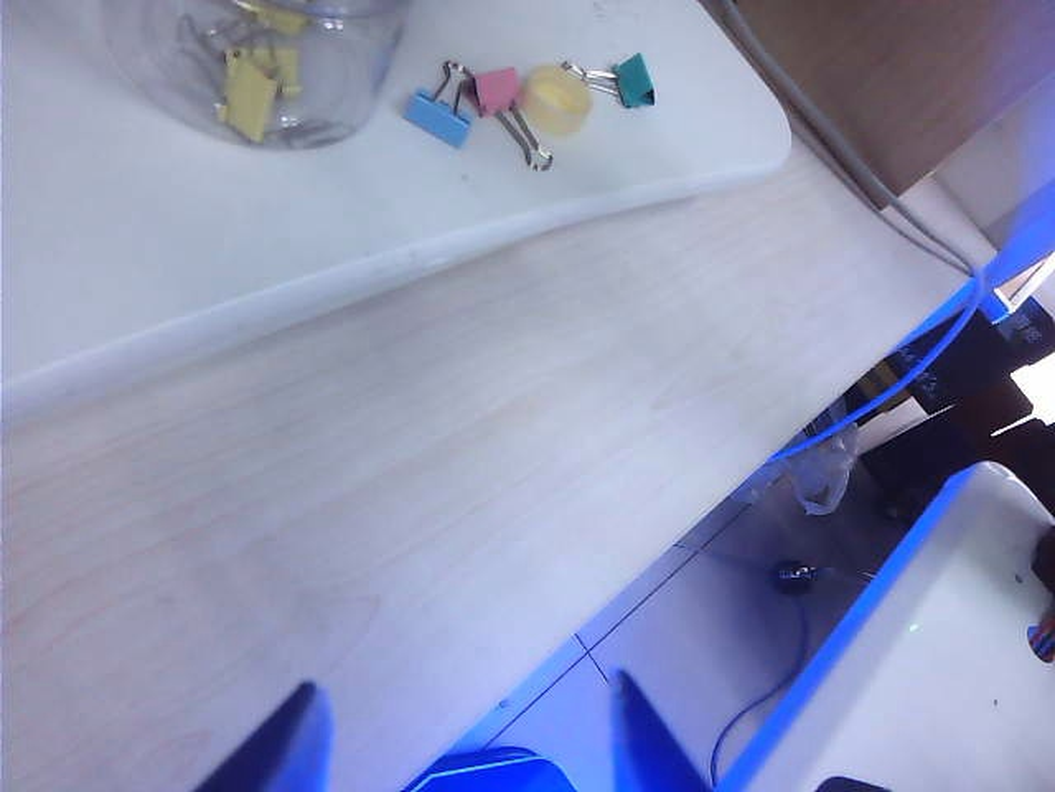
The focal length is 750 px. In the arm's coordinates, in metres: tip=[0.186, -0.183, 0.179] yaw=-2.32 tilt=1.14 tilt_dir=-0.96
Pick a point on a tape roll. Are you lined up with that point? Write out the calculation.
Tape roll: pixel (557, 101)
Where the gripper would land, going straight down: below the picture
Offset right in the picture ≈ 0.059 m
Offset up in the picture ≈ 0.291 m
Picture right, in the arm's axes = (cos(yaw), sin(yaw)) = (cos(-2.32), sin(-2.32)) = (-0.681, -0.732)
Picture up, in the arm's axes = (-sin(yaw), cos(yaw)) = (0.732, -0.681)
Move = offset right * picture right + offset up * picture up = 0.059 * (-0.681, -0.732) + 0.291 * (0.732, -0.681) = (0.173, -0.241) m
Goal = tip + move = (0.186, -0.183) + (0.173, -0.241) = (0.359, -0.424) m
Distance to move = sqrt(0.173^2 + (-0.241)^2) = 0.297 m
Lined up (within 0.02 m)? 0.297 >= 0.02, so no
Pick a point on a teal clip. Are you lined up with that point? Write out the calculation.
Teal clip: pixel (635, 78)
Where the gripper would land, going straight down: below the picture
Offset right in the picture ≈ 0.101 m
Offset up in the picture ≈ 0.330 m
Picture right, in the arm's axes = (cos(yaw), sin(yaw)) = (cos(-2.32), sin(-2.32)) = (-0.681, -0.732)
Picture up, in the arm's axes = (-sin(yaw), cos(yaw)) = (0.732, -0.681)
Move = offset right * picture right + offset up * picture up = 0.101 * (-0.681, -0.732) + 0.330 * (0.732, -0.681) = (0.173, -0.299) m
Goal = tip + move = (0.186, -0.183) + (0.173, -0.299) = (0.359, -0.482) m
Distance to move = sqrt(0.173^2 + (-0.299)^2) = 0.345 m
Lined up (within 0.02 m)? 0.345 >= 0.02, so no
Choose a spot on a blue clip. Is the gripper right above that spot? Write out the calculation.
Blue clip: pixel (437, 117)
Where the gripper would land, going straight down: below the picture
Offset right in the picture ≈ 0.005 m
Offset up in the picture ≈ 0.244 m
Picture right, in the arm's axes = (cos(yaw), sin(yaw)) = (cos(-2.32), sin(-2.32)) = (-0.681, -0.732)
Picture up, in the arm's axes = (-sin(yaw), cos(yaw)) = (0.732, -0.681)
Move = offset right * picture right + offset up * picture up = 0.005 * (-0.681, -0.732) + 0.244 * (0.732, -0.681) = (0.175, -0.170) m
Goal = tip + move = (0.186, -0.183) + (0.175, -0.170) = (0.361, -0.353) m
Distance to move = sqrt(0.175^2 + (-0.170)^2) = 0.244 m
Lined up (within 0.02 m)? 0.244 >= 0.02, so no
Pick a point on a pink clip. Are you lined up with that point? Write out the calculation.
Pink clip: pixel (497, 91)
Where the gripper would land, going straight down: below the picture
Offset right in the picture ≈ 0.028 m
Offset up in the picture ≈ 0.275 m
Picture right, in the arm's axes = (cos(yaw), sin(yaw)) = (cos(-2.32), sin(-2.32)) = (-0.681, -0.732)
Picture up, in the arm's axes = (-sin(yaw), cos(yaw)) = (0.732, -0.681)
Move = offset right * picture right + offset up * picture up = 0.028 * (-0.681, -0.732) + 0.275 * (0.732, -0.681) = (0.182, -0.208) m
Goal = tip + move = (0.186, -0.183) + (0.182, -0.208) = (0.368, -0.391) m
Distance to move = sqrt(0.182^2 + (-0.208)^2) = 0.276 m
Lined up (within 0.02 m)? 0.276 >= 0.02, so no
